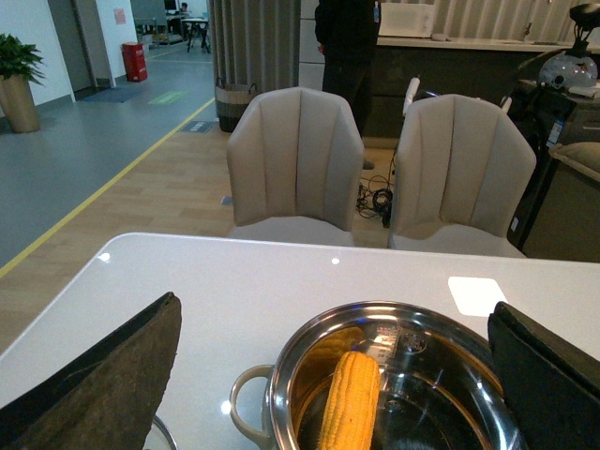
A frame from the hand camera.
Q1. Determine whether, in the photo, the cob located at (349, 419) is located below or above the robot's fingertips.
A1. The cob located at (349, 419) appears below the robot's fingertips in the photo.

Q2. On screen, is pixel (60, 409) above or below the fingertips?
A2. In the shot, pixel (60, 409) is below the fingertips.

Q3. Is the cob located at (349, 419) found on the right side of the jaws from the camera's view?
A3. yes

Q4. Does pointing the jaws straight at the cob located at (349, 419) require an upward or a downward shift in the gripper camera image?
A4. Down, as the camera sees it.

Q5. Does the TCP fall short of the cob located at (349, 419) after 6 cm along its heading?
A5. yes

